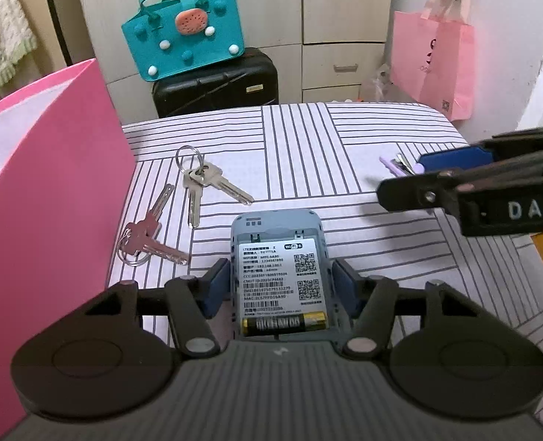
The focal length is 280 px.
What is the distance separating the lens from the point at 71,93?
126 mm

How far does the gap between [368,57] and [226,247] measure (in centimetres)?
103.2

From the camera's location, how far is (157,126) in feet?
0.894

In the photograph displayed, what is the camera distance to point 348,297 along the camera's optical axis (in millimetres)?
116

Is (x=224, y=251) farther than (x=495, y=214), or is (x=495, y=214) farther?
(x=224, y=251)

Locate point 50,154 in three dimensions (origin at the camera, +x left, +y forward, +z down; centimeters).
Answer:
(12.2, 11.2, -3.3)

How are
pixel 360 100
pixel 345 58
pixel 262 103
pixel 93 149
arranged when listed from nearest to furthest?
pixel 93 149 < pixel 262 103 < pixel 345 58 < pixel 360 100

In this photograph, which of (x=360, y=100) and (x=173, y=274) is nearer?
(x=173, y=274)

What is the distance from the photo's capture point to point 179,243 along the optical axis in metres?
0.185

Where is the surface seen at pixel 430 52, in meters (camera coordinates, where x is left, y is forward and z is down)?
(-0.434, 0.558, -0.453)

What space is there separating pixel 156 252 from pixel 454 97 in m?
0.701

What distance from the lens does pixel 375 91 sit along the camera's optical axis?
912 millimetres

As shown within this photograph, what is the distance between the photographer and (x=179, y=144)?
0.251m

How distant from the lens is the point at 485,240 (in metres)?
0.171

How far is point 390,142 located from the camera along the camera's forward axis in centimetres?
24.2

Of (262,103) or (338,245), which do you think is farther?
(262,103)

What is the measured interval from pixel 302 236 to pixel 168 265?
90 mm

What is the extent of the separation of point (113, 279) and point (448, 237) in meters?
0.243

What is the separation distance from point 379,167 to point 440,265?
3.90 inches

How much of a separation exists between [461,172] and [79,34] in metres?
1.142

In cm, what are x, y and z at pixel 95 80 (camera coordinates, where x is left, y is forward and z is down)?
(13.1, 15.3, -10.0)

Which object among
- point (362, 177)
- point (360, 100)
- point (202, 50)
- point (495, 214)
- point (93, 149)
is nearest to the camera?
point (495, 214)

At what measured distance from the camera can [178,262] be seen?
0.174m
